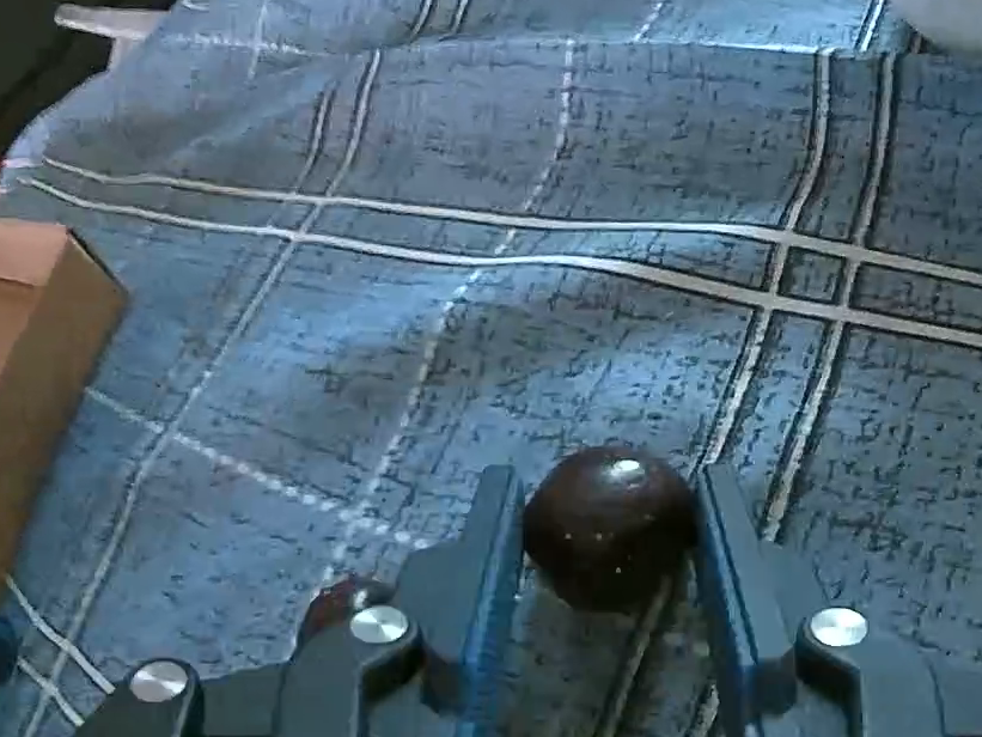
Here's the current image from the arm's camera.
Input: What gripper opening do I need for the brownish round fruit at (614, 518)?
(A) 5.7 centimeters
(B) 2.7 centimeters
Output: (B)
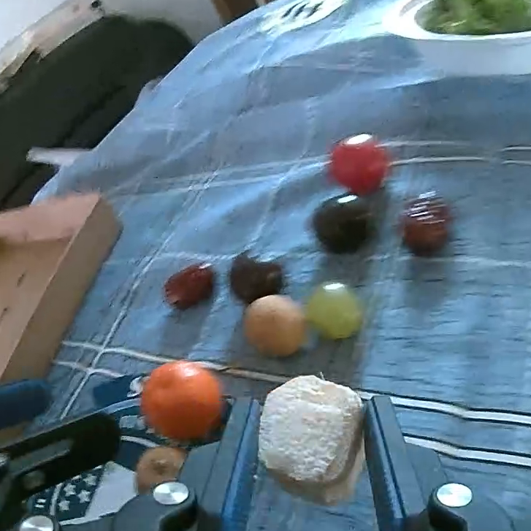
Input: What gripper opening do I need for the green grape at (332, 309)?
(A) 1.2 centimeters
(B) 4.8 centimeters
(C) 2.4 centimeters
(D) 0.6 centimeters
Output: (C)
